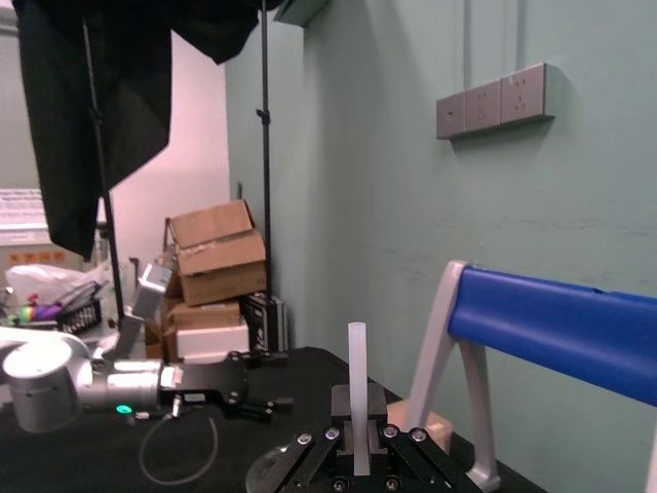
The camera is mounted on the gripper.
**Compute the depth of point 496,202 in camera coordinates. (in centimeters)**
about 82.0 centimeters

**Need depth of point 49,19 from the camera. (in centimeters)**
about 106.4 centimeters

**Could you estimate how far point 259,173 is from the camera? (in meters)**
about 2.125 meters

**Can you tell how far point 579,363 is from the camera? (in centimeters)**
about 29.7 centimeters

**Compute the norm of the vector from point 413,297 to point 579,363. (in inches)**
about 30.5 inches

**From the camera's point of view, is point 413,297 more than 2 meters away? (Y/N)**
N

